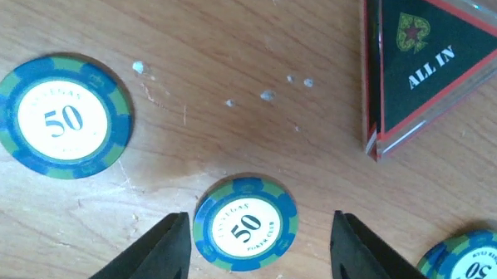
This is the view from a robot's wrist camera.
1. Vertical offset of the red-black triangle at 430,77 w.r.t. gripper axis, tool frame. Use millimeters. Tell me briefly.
It's 35 millimetres up.
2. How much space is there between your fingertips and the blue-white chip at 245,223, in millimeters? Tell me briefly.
About 28 millimetres from the blue-white chip at 245,223.
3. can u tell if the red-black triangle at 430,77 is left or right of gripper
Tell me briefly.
Right for the red-black triangle at 430,77.
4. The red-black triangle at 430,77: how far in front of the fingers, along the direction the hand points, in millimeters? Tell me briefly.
Looks like 37 millimetres.
